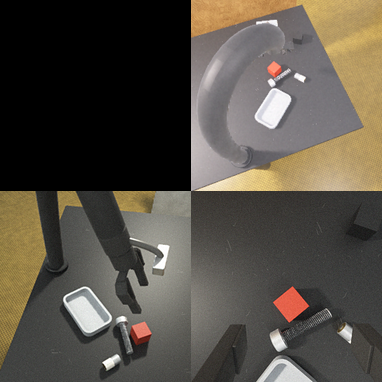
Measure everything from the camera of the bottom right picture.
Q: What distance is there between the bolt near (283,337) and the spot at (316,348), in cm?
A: 7.3 cm
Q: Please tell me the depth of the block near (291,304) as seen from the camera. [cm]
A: 27.8 cm
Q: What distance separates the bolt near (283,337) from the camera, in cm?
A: 28.8 cm
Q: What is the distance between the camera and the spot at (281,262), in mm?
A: 334 mm
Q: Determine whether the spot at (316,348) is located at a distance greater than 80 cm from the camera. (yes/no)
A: no
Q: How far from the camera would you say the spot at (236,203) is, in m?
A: 0.354 m
